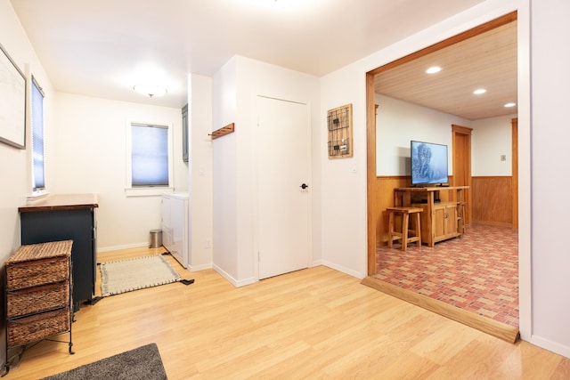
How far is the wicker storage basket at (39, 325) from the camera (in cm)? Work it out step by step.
Edges: (6, 335), (71, 320)
Actual size ≈ 40.1 cm
Size in pixels = sqrt((71 - 6)^2 + (335 - 320)^2) = 67 px
Focal length ≈ 280 px
Distance = focal length * actual size / size in pixels = 280 * 40.1 / 67 = 167.6 cm
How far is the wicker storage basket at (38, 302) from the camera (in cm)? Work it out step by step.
Edges: (6, 304), (70, 291)
Actual size ≈ 39.6 cm
Size in pixels = sqrt((70 - 6)^2 + (304 - 291)^2) = 65 px
Distance = focal length * actual size / size in pixels = 280 * 39.6 / 65 = 170.6 cm
